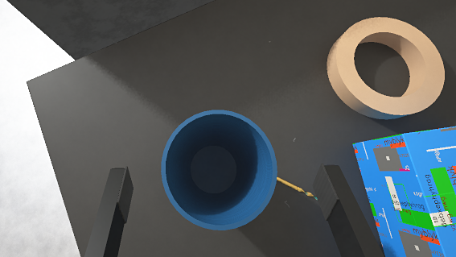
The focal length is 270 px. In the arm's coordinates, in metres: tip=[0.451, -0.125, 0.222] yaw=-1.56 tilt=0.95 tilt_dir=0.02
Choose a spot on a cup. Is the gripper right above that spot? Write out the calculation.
Cup: pixel (219, 170)
Where the gripper would land if lowered straight down: (212, 174)
Error right in the image ~ 0.007 m
Error up in the image ~ 0.004 m
Image right, in the arm's axes = (cos(yaw), sin(yaw)) = (cos(-1.56), sin(-1.56)) = (0.011, -1.000)
Image up, in the arm's axes = (-sin(yaw), cos(yaw)) = (1.000, 0.011)
Move = error right * image right + error up * image up = 0.007 * (0.011, -1.000) + 0.004 * (1.000, 0.011) = (0.004, -0.007) m
Target = tip + move = (0.451, -0.125) + (0.004, -0.007) = (0.455, -0.132) m
Length of the move = sqrt(0.004**2 + (-0.007)**2) = 0.008 m
Lined up (within 0.02 m)? 0.008 < 0.02, so yes
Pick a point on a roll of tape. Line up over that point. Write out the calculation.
Roll of tape: pixel (409, 50)
Where the gripper would land if lowered straight down: (212, 174)
Error right in the image ~ 0.228 m
Error up in the image ~ 0.132 m
Image right, in the arm's axes = (cos(yaw), sin(yaw)) = (cos(-1.56), sin(-1.56)) = (0.011, -1.000)
Image up, in the arm's axes = (-sin(yaw), cos(yaw)) = (1.000, 0.011)
Move = error right * image right + error up * image up = 0.228 * (0.011, -1.000) + 0.132 * (1.000, 0.011) = (0.135, -0.227) m
Target = tip + move = (0.451, -0.125) + (0.135, -0.227) = (0.586, -0.352) m
Length of the move = sqrt(0.135**2 + (-0.227)**2) = 0.264 m
Already lined up (within 0.02 m)? 0.264 >= 0.02, so no
